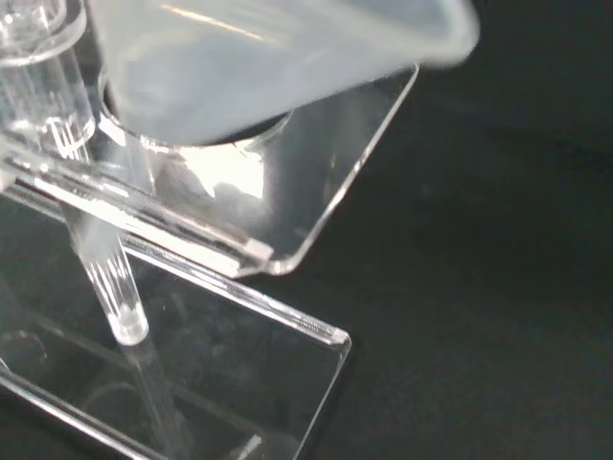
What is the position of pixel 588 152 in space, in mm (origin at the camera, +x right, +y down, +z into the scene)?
(193, -54, 408)

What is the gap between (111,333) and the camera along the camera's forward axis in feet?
0.974

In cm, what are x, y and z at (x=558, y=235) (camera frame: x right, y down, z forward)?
(15.3, 0.3, 36.0)

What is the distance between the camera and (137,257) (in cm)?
32.6

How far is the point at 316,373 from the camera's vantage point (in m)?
0.292

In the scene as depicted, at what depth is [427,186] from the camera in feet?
1.241

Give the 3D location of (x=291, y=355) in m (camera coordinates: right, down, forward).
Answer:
(-0.009, 0.063, 0.297)

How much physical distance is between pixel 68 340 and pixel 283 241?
8.66 inches

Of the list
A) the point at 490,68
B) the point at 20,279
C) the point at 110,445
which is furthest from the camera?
the point at 490,68

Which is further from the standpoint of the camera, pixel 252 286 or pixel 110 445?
pixel 252 286

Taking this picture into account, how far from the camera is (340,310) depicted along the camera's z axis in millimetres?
317

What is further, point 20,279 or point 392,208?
point 392,208

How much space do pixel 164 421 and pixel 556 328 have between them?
20.9cm

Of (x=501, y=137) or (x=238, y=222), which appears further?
(x=501, y=137)

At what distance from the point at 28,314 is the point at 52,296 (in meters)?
0.014

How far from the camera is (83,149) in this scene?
0.412 feet

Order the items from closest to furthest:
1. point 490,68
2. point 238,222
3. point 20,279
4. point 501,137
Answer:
point 238,222, point 20,279, point 501,137, point 490,68

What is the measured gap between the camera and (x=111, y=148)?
0.414ft

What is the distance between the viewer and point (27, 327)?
297mm

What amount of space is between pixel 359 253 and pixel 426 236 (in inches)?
1.73

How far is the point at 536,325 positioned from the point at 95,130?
26.6cm

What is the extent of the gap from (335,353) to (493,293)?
99mm

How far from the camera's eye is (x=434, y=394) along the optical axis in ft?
0.955
